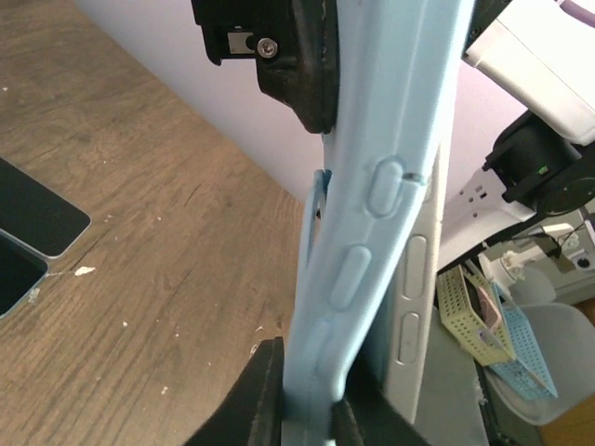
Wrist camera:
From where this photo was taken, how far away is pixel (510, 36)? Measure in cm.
23.5 cm.

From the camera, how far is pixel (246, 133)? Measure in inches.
30.0 in.

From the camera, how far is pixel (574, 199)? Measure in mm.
352 mm.

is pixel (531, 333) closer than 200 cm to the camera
Yes.

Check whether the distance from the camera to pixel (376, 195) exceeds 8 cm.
No.

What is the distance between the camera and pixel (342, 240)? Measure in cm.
5.9 cm.

